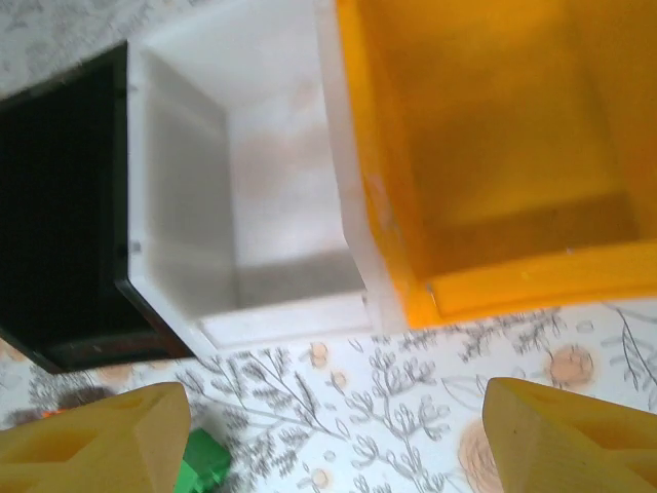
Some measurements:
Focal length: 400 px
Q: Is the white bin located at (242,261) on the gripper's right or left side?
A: That's left.
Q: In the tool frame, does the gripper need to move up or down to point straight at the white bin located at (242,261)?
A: For pointing at the white bin located at (242,261), the required vertical shift in the gripper's own frame is down.
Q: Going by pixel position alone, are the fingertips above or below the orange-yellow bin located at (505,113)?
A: In the photo, the fingertips are below the orange-yellow bin located at (505,113).
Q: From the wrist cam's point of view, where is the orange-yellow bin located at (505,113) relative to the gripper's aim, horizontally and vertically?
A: Roughly 9.6 cm to the right and 4.5 cm up.
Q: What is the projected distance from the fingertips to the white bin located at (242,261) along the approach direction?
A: 16.5 cm along the approach axis.
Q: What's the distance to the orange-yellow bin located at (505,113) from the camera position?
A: Looks like 21.9 cm.
